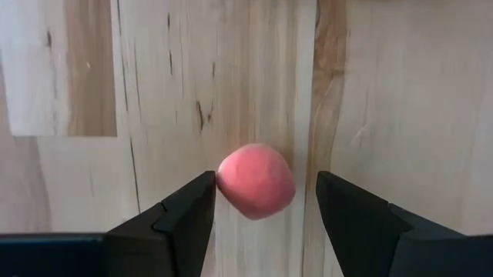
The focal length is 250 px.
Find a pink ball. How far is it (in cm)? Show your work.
Location: (256, 180)
Opposite edges: (236, 151), (277, 212)
Size in the image = sqrt((277 - 236)^2 + (212 - 151)^2) = 73 px
Physical size ≈ 3.2 cm
Distance = focal length * physical size / size in the image = 250 * 3.2 / 73 = 11.0 cm
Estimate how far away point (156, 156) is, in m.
0.117
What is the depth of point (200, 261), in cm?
8.4
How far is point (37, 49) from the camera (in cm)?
10.5
